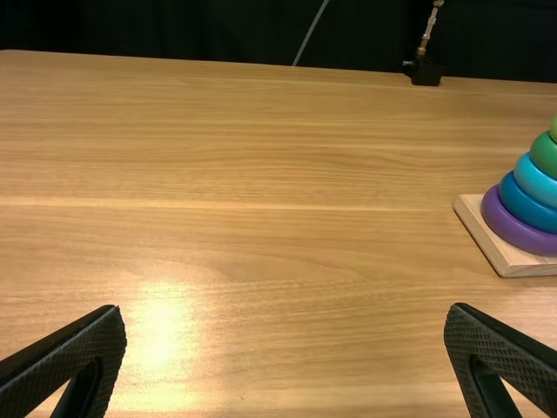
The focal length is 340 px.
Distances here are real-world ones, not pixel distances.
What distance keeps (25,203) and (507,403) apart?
13.92 inches

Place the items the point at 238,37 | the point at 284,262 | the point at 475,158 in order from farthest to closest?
the point at 238,37 → the point at 475,158 → the point at 284,262

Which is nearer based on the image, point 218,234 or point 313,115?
point 218,234

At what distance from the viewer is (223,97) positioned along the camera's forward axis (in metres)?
0.471

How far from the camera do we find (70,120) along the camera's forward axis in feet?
1.303

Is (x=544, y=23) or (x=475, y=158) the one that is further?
(x=544, y=23)

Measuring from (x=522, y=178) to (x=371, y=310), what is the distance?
6.25 inches

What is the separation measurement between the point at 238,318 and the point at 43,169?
0.252 meters

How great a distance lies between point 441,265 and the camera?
27.8 centimetres

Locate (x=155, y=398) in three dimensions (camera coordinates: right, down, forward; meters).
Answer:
(-0.071, 0.107, 0.189)

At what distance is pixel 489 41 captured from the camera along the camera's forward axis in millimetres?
590

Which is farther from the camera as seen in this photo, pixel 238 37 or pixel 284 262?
pixel 238 37

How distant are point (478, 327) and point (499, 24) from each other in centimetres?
68.9

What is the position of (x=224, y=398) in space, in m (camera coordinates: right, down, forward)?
(-0.033, 0.109, 0.192)

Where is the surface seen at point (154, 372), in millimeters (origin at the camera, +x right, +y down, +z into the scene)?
(-75, 98, 200)

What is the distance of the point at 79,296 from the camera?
232 millimetres

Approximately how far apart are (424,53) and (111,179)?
0.523 metres

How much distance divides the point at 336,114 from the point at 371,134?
0.061 meters

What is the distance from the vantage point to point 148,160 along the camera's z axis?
1.156 ft

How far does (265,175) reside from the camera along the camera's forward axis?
0.349 m

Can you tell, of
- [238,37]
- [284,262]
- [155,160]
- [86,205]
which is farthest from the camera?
[238,37]

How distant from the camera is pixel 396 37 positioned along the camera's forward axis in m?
0.577

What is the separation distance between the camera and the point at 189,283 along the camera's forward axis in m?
0.247
